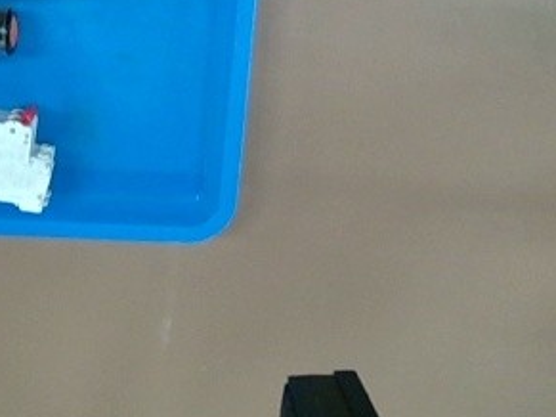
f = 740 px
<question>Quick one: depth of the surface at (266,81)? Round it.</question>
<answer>The depth is 23 in.</answer>
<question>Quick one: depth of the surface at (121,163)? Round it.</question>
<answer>The depth is 23 in.</answer>
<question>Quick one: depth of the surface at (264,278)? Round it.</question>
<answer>The depth is 25 in.</answer>
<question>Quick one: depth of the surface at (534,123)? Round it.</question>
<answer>The depth is 25 in.</answer>
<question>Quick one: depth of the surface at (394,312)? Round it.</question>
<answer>The depth is 27 in.</answer>
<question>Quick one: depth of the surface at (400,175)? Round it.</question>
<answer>The depth is 25 in.</answer>
